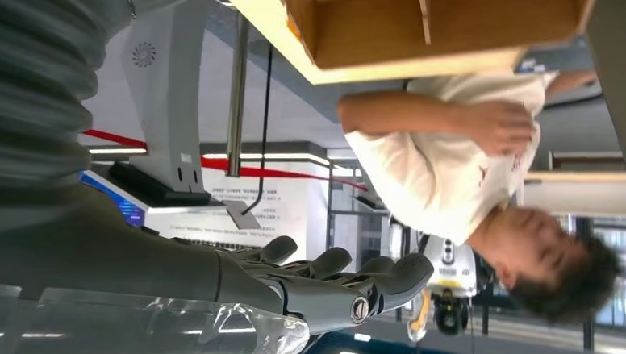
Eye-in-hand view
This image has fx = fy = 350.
Query: Given 40 centimeters, is the box at pixel x=448, y=20 nearer the camera than that? True or false? Write "N/A" for anything that's not in the picture.
Result: true
Query: Looking at this photo, what's the depth of pixel x=394, y=17? Tell me briefly.
Result: I'd say 27.9 centimeters.
Query: Taking 60 centimeters as the threshold, is pixel x=425, y=54 beyond it from the camera? True or false?
Result: false
